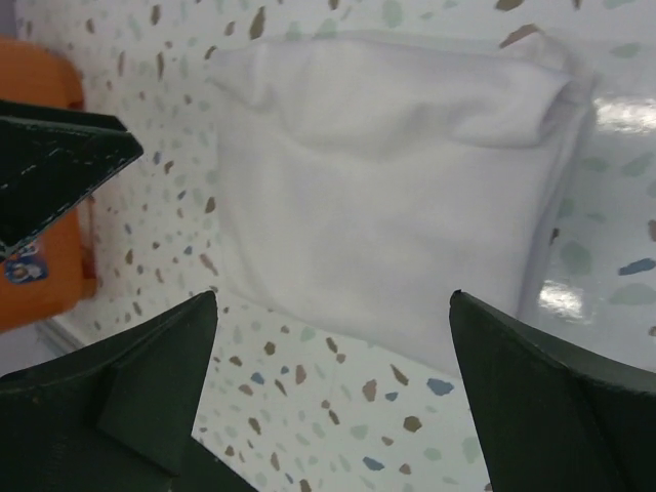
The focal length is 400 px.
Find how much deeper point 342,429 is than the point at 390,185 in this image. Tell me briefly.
by 69 mm

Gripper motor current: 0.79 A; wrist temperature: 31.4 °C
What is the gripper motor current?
The gripper motor current is 0.79 A.

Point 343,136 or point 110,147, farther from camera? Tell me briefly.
I'd go with point 343,136.

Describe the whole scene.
A piece of white fabric lies folded on a pale speckled surface. Part of an orange object is visible at the left edge, and dark gripper parts reach in from the left and from the bottom corners. Bright light reflects off the surface on the right.

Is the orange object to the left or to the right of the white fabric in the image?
Left

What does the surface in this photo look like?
It is a pale, shiny surface with a terrazzo-style pattern of brown, green and blue-grey specks.

